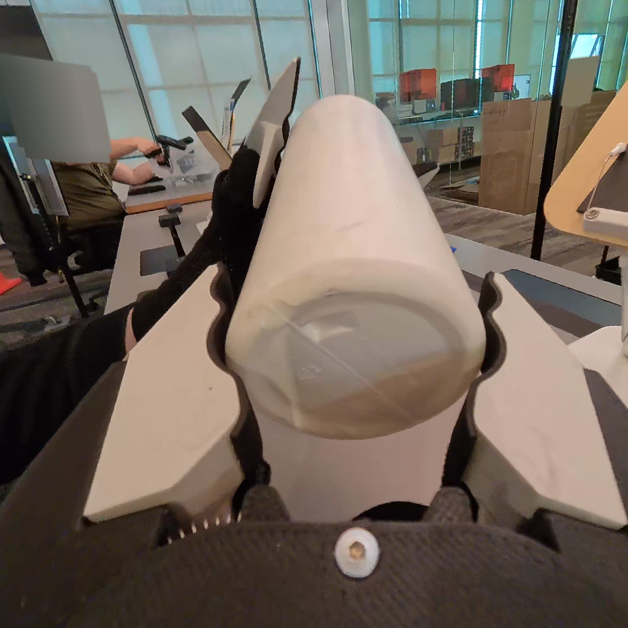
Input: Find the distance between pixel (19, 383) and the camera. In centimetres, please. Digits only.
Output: 31.6
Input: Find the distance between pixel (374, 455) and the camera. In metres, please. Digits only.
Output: 0.337
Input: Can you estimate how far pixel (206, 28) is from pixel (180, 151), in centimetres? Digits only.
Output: 338.4
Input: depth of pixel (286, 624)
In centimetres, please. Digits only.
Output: 4.5
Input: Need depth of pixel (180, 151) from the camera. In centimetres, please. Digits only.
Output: 214.2
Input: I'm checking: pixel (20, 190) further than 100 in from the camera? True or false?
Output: false
